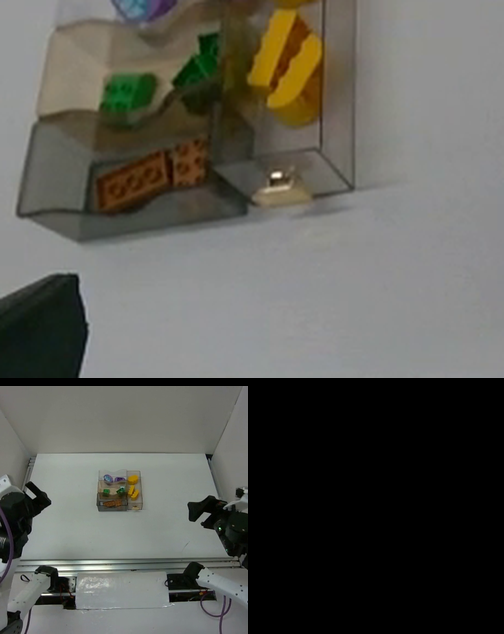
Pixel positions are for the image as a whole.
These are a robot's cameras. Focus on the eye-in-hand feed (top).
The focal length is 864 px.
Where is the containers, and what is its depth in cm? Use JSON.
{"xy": [66, 198], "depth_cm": 66.1}
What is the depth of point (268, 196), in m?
0.58
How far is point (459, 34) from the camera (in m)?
0.62
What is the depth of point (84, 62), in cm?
70.6
